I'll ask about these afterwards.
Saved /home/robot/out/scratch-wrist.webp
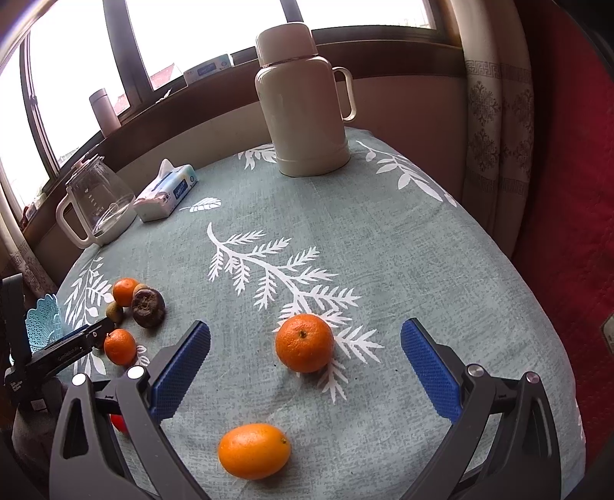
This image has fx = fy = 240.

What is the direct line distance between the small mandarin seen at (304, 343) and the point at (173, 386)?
0.085 metres.
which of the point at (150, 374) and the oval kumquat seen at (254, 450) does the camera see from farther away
The oval kumquat seen at (254, 450).
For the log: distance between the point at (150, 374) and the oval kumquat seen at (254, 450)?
0.075 metres.
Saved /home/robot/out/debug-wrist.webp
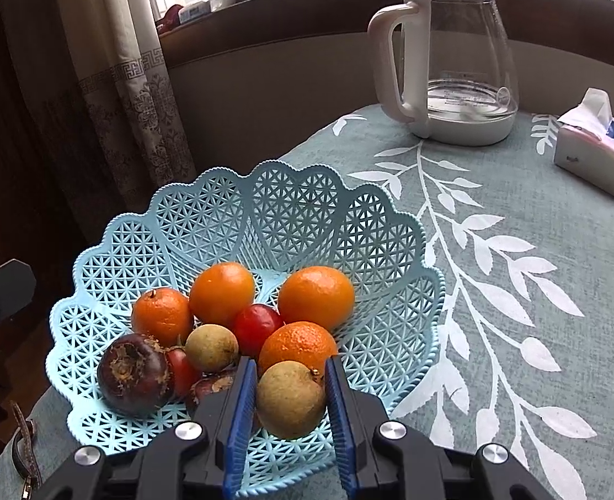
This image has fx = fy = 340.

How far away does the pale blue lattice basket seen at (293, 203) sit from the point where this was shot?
0.246 metres.
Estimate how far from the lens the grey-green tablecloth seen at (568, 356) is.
0.149 metres.
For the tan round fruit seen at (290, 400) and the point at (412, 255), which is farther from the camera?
The point at (412, 255).
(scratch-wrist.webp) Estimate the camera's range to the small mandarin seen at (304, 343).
0.139 metres.
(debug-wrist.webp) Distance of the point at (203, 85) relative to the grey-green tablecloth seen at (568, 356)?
0.925 metres.
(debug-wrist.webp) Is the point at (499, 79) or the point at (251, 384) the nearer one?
The point at (251, 384).
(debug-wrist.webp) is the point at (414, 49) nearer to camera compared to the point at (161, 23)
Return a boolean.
True
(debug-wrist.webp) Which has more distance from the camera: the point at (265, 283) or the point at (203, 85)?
The point at (203, 85).
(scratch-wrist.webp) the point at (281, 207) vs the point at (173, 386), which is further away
The point at (281, 207).
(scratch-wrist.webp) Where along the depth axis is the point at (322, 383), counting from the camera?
0.144 metres.
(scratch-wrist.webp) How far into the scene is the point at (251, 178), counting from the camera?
0.397 metres.
